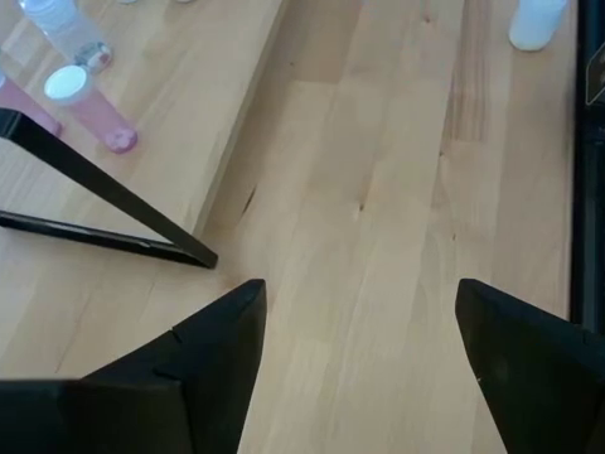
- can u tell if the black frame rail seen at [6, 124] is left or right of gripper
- left
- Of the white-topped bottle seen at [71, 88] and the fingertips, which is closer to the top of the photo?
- the white-topped bottle seen at [71, 88]
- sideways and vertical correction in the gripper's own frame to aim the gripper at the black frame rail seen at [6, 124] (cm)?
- left 12.0 cm; up 4.2 cm
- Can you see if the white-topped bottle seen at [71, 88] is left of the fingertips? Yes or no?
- yes
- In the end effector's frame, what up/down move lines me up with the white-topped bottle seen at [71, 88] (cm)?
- up 5.3 cm
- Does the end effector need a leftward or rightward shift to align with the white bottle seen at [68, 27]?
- left
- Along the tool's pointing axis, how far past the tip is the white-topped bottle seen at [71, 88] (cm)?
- 16.3 cm
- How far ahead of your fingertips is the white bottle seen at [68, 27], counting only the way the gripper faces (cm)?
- 24.1 cm
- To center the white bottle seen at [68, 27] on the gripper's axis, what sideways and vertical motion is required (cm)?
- left 20.3 cm; up 9.6 cm
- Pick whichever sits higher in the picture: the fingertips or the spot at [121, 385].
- the fingertips
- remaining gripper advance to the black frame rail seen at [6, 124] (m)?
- 0.048 m
